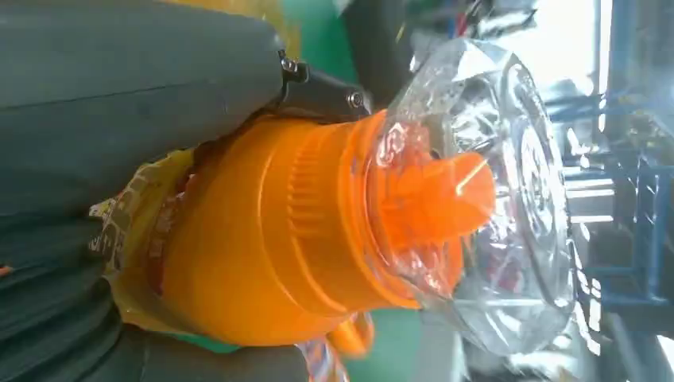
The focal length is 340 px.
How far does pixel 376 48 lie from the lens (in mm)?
765

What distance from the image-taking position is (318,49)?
2.135ft
